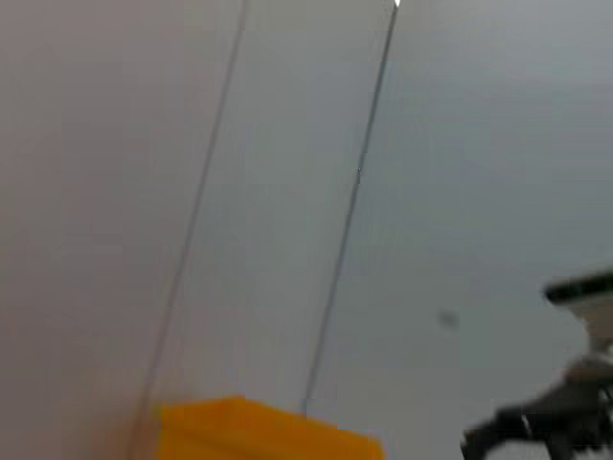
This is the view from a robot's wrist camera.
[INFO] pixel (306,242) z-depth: 0.79 m
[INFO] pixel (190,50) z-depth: 0.57 m
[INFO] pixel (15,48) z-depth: 0.43 m
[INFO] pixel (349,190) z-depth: 0.89 m
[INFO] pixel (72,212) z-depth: 0.48 m
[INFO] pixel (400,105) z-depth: 1.06 m
